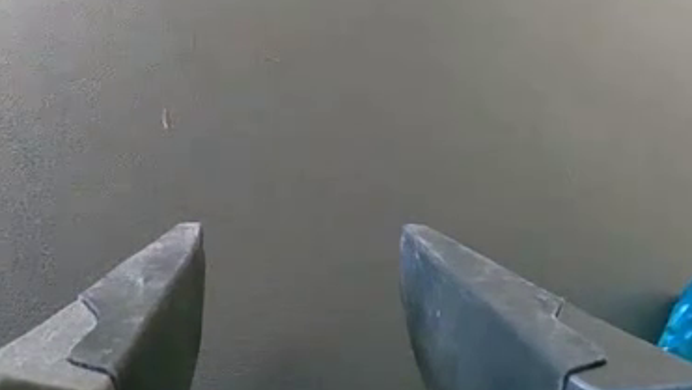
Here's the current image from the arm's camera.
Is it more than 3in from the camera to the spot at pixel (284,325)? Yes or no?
yes

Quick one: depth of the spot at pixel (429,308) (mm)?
about 96mm

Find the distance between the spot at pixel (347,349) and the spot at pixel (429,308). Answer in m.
about 0.056m

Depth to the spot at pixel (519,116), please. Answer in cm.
about 20.7cm

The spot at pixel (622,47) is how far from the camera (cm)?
about 25.0cm

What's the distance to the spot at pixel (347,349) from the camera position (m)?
about 0.147m

